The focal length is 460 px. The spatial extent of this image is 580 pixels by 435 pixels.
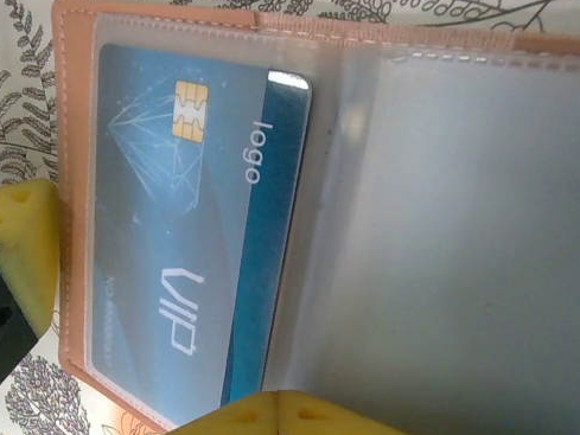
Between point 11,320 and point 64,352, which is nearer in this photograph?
point 11,320

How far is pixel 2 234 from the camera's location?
0.103 meters

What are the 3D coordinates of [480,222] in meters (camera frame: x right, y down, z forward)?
(0.030, 0.001, 0.075)

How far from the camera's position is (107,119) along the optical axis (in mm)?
108

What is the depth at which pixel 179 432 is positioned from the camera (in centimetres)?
7.2

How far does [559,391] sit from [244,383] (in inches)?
2.37

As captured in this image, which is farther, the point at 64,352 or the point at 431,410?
the point at 64,352

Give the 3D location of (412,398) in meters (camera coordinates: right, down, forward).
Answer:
(0.023, 0.034, 0.086)

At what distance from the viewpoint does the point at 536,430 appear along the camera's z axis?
3.00 inches

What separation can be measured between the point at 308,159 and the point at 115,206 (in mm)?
53

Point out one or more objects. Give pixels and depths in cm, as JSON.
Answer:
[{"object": "tan card holder", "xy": [68, 168], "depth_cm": 12.0}]

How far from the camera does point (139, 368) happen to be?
0.118m

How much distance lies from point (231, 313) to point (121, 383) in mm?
48

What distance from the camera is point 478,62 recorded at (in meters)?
0.072

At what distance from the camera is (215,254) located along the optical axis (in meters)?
0.099

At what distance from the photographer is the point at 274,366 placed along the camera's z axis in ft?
0.321

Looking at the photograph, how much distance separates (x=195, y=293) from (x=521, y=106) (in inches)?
2.87
